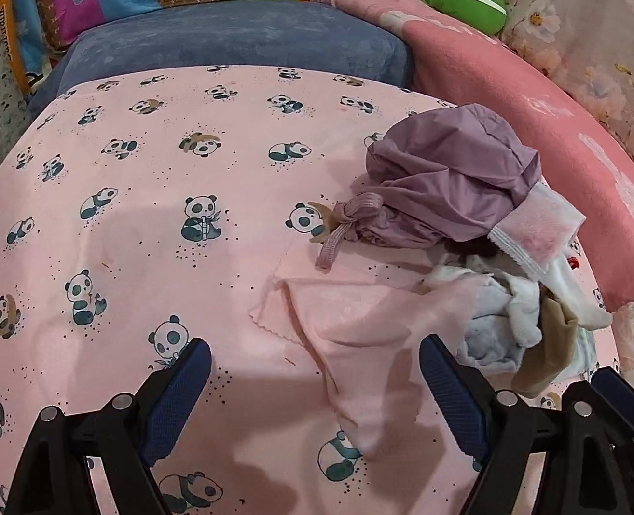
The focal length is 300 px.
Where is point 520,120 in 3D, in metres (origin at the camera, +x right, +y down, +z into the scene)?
(0.343, -0.232, 0.375)

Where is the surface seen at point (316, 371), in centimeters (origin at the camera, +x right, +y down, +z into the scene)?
(0.0, 5.6, 13.8)

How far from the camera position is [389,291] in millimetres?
147

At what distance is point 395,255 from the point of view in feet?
0.598

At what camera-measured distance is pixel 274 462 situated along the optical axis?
0.112 metres

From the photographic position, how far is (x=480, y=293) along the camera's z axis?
11.6 centimetres

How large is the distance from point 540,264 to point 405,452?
4.64 inches

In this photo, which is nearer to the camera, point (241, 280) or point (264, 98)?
point (241, 280)

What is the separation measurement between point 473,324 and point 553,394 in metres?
0.129

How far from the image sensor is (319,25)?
1.598 ft

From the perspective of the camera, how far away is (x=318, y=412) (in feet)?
0.421

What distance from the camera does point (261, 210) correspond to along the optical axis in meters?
0.182

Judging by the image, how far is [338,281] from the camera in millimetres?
156

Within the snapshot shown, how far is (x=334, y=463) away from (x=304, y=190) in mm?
164

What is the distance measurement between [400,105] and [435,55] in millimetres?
339

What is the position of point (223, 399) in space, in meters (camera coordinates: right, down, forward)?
(-0.044, 0.066, 0.123)

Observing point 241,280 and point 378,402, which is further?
point 241,280

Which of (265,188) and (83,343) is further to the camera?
(265,188)

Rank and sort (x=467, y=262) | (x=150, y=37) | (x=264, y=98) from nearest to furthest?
(x=467, y=262) < (x=264, y=98) < (x=150, y=37)

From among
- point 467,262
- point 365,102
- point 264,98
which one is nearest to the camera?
point 467,262

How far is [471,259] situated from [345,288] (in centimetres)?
8.6

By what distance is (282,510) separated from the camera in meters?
0.099

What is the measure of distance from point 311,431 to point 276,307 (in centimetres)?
6.5
